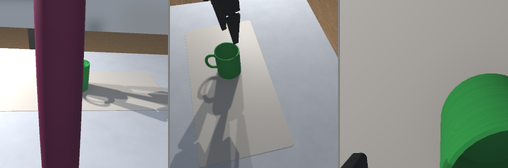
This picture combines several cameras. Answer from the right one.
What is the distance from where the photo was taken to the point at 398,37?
24.1cm

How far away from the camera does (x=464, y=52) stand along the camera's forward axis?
0.241 meters

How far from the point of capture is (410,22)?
23.7cm

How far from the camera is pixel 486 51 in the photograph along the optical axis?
240mm
